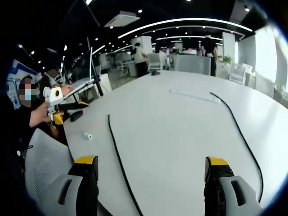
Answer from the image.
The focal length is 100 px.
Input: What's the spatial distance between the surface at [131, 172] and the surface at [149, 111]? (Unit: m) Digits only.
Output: 0.266
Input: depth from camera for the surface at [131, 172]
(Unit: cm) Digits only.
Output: 20.1
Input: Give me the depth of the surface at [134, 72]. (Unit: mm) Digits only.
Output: 3974
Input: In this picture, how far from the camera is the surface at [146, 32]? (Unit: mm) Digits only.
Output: 4044
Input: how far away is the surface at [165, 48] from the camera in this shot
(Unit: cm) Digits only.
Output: 323.2
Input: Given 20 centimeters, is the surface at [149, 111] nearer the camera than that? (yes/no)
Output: no
